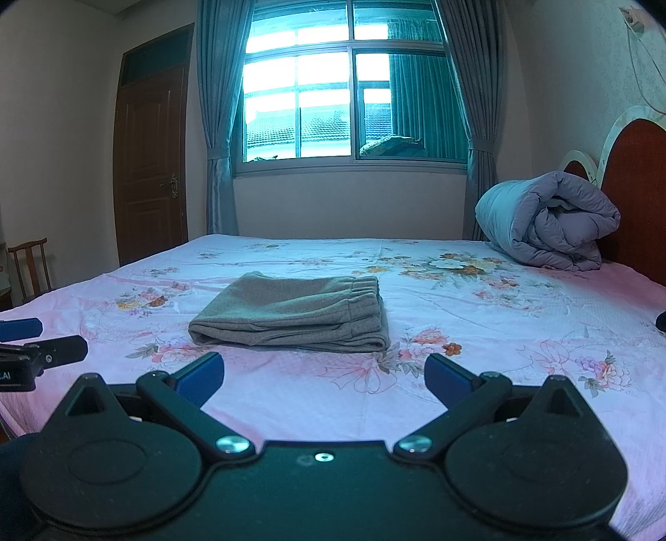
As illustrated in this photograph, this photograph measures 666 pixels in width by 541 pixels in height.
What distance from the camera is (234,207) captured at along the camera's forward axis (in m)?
1.994

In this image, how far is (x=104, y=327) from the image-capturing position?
0.498m

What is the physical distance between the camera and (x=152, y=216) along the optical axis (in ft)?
6.897

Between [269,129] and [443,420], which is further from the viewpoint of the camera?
[269,129]

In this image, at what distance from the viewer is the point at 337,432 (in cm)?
27.3

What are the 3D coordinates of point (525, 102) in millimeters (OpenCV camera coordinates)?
(1330, -1223, 1505)

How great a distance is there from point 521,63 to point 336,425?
7.869ft

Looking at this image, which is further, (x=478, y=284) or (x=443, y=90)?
(x=443, y=90)

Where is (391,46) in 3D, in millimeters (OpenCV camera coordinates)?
(430, -1605, 1606)

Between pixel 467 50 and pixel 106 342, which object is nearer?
pixel 106 342

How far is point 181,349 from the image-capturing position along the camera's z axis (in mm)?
422

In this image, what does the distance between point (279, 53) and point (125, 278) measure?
1.843 meters

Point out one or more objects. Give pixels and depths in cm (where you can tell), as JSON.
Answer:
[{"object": "pink floral bed", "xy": [499, 333], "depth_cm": 44.7}, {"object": "rolled grey duvet", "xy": [549, 222], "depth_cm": 82.2}, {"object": "chair", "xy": [31, 266]}, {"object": "wooden door", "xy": [150, 166], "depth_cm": 199.8}]

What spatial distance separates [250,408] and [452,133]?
6.932ft

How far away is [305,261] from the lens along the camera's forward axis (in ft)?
3.215

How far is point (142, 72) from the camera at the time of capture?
5.856ft

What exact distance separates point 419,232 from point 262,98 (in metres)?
1.448

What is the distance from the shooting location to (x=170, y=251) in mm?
1217
